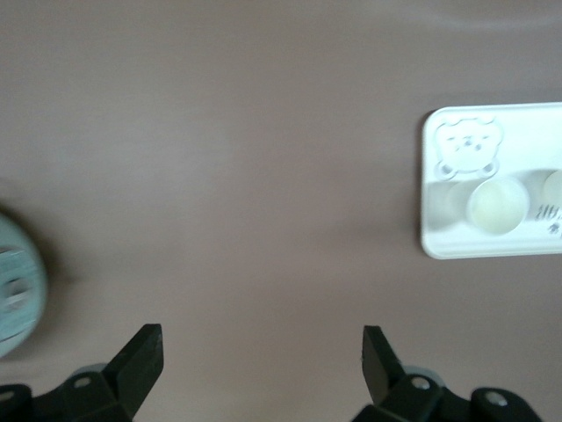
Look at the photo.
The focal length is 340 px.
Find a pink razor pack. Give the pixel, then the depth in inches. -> No pink razor pack in this image
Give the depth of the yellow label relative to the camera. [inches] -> Can't see any yellow label
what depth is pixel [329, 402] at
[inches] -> 22.0 in
